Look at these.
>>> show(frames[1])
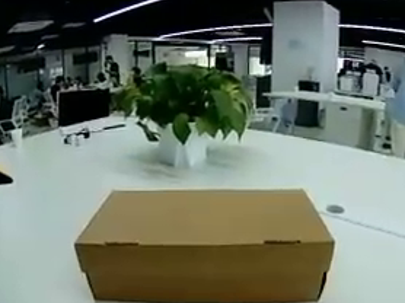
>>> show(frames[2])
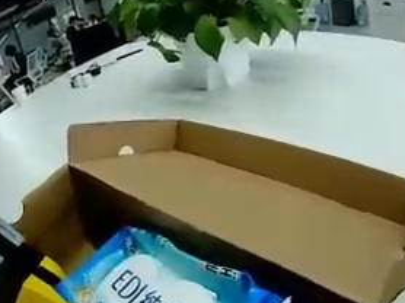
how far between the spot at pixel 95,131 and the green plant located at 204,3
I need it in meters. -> ~0.311 meters.
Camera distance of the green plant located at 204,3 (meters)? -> ~0.489 meters.
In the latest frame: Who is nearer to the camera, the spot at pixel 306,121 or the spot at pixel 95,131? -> The spot at pixel 95,131.
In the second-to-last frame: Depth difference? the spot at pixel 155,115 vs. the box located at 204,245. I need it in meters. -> ~0.491 meters.
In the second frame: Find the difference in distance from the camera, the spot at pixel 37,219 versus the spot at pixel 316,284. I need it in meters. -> ~0.148 meters.
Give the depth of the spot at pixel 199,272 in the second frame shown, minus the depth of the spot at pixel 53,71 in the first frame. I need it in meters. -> -6.289 meters.
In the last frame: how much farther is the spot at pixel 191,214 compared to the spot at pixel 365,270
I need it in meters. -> ~0.053 meters.
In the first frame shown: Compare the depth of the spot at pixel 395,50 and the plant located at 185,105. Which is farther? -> The spot at pixel 395,50.
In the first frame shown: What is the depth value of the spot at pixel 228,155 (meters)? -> ~0.968 meters.
